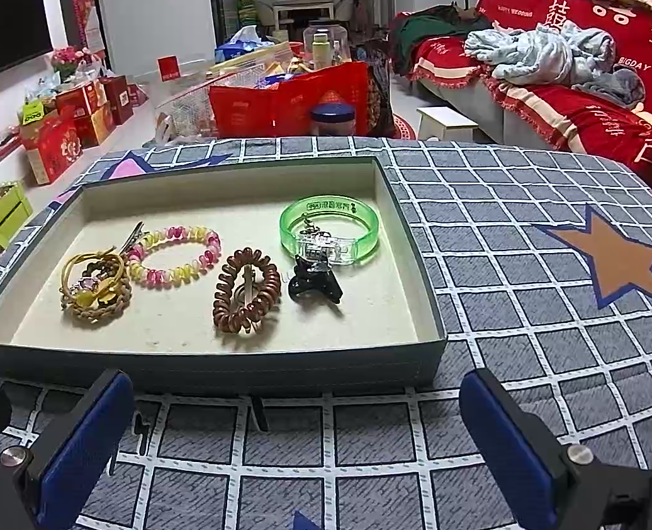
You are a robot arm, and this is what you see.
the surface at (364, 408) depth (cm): 18.6
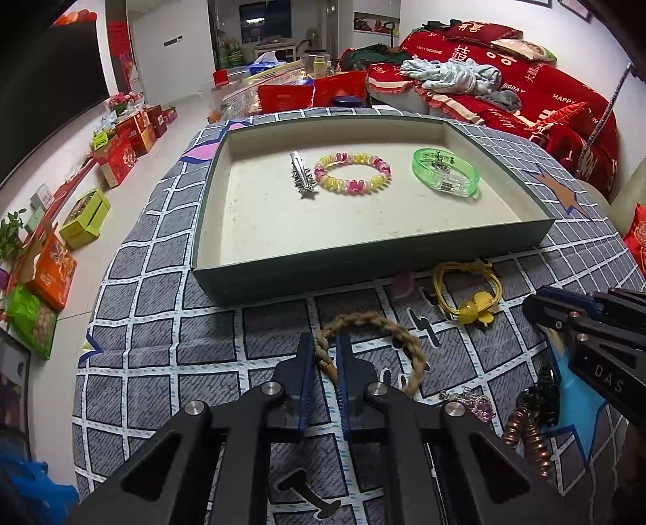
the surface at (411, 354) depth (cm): 12.5
